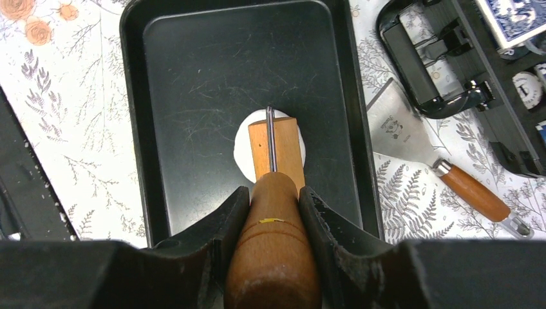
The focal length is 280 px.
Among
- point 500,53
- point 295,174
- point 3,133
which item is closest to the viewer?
point 295,174

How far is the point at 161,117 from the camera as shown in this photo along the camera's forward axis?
0.306 meters

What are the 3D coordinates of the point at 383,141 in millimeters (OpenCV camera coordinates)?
(121, -18, 311)

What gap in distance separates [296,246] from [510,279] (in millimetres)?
58

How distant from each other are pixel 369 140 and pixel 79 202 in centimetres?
32.1

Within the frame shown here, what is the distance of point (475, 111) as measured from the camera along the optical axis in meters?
0.308

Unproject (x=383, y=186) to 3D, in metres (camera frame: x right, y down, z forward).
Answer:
(0.122, 0.033, 0.315)

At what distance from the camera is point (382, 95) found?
315mm

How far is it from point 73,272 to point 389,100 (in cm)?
33.0

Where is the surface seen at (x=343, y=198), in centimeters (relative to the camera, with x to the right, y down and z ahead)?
(7.6, 4.6, 31.2)

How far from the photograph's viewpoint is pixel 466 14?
265 millimetres

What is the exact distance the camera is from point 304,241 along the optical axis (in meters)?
0.091

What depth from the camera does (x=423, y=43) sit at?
0.982ft

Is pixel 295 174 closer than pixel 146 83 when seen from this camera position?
Yes

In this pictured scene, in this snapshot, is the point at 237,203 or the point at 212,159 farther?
the point at 212,159

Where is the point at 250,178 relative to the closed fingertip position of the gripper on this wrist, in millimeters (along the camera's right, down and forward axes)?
(-25, 3, 137)

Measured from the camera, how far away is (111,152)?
11.95 inches

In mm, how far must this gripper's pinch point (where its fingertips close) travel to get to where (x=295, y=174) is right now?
72

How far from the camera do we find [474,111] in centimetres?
31.2

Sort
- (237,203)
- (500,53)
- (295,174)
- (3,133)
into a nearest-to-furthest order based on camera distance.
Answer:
(237,203)
(295,174)
(500,53)
(3,133)

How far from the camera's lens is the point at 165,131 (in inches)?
12.04

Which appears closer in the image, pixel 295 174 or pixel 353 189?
pixel 295 174

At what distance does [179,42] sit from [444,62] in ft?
0.992

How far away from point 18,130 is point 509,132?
51.8 cm

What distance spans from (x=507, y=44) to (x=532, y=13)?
1.14 inches

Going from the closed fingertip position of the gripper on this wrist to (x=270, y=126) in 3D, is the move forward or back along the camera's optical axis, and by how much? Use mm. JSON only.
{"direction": "forward", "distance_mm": 48}

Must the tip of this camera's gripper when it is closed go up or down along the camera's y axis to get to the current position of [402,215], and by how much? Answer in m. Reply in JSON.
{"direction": "down", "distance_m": 0.048}
